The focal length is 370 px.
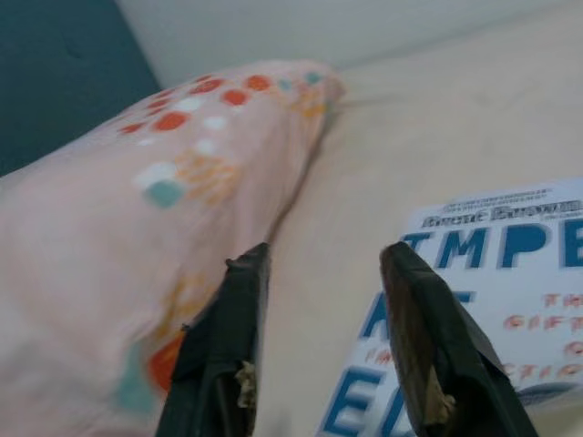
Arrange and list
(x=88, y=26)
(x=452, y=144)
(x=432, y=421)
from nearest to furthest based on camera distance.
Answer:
(x=432, y=421), (x=452, y=144), (x=88, y=26)

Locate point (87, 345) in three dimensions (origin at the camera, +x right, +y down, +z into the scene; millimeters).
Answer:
(-100, 65, 183)

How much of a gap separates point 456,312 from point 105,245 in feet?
0.68

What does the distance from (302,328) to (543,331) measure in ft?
0.47

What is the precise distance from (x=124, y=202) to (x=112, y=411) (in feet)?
0.42

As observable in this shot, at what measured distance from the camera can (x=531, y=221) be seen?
9.61 inches

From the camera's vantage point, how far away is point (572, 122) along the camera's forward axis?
0.37 meters

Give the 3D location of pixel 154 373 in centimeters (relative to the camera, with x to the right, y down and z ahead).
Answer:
(-7.4, 8.8, 20.3)

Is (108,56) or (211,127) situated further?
(108,56)

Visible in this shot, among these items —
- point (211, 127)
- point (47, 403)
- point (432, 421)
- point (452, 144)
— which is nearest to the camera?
point (432, 421)

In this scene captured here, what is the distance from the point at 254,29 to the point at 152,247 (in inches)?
31.17

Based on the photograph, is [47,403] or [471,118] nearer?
[47,403]

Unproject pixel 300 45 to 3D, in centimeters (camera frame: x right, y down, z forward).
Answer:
(2.6, -40.2, 88.3)

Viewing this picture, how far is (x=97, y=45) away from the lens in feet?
2.70

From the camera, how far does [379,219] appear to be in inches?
13.17

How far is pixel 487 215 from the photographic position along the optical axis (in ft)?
0.89

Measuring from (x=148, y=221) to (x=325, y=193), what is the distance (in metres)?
0.21

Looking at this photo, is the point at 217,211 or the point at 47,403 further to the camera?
the point at 217,211

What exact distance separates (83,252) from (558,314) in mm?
260

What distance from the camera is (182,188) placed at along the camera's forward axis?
27.6 cm

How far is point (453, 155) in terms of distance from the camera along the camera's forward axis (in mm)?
389

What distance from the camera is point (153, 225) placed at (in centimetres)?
24.6

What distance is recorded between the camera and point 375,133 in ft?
1.64
